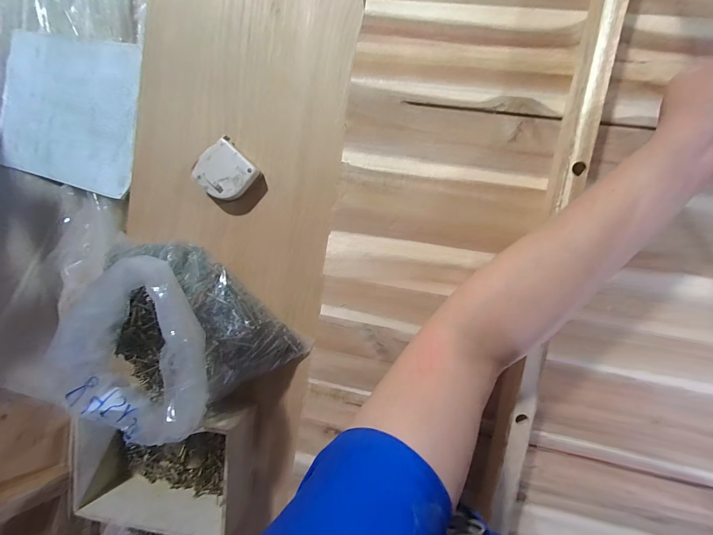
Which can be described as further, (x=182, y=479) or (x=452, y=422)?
(x=182, y=479)

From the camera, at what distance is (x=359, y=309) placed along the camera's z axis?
0.376 meters

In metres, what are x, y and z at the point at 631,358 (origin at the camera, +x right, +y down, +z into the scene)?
(0.281, 0.093, 0.336)

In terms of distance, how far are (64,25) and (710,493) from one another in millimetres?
1018

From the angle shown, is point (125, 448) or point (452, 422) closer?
point (452, 422)

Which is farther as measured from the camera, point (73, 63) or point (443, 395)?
point (73, 63)

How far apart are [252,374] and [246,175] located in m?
0.228

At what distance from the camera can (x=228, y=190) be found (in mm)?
388

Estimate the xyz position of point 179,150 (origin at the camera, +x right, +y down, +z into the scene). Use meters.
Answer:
(-0.226, -0.150, 0.423)

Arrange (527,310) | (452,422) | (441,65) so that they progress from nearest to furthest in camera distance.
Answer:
(452,422) < (527,310) < (441,65)

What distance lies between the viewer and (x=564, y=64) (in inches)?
13.06

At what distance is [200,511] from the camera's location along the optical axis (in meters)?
0.399

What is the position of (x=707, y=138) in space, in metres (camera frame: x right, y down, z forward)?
(0.245, -0.090, 0.230)

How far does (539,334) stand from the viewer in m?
0.259

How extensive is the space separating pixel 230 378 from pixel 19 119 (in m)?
0.564

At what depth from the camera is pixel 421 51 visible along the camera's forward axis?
0.350m

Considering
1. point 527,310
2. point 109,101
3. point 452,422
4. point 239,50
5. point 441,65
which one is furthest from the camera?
point 109,101

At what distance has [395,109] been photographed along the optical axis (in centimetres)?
35.9

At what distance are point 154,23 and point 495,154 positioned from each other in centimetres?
45.2

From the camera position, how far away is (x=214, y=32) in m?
0.405

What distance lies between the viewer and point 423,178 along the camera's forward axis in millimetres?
353

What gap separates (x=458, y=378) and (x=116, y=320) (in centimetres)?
35.5

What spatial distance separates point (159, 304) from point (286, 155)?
0.736 ft
